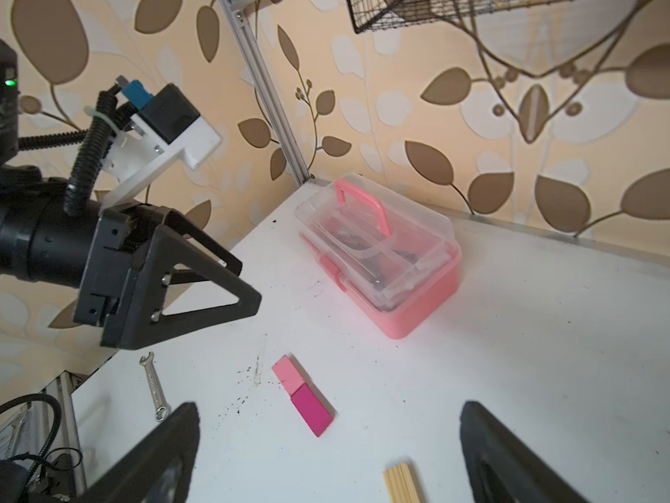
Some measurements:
1. what's the side-to-side gap from the fingers to the wood block at (407,492)
Tell me briefly.
0.084 m right, more or less.
2. how much further forward from the fingertips to the pink block at (317,416)
Tell me briefly.
Roughly 0.193 m.
3. What is the lateral distance, with direction, from the gripper tips to the pink block at (317,416)? Tell me briefly.
Estimate: 0.013 m left.
4. How far must the jaws travel forward to reach the level of the wood block at (407,492)? Tell me briefly.
Approx. 0.108 m.
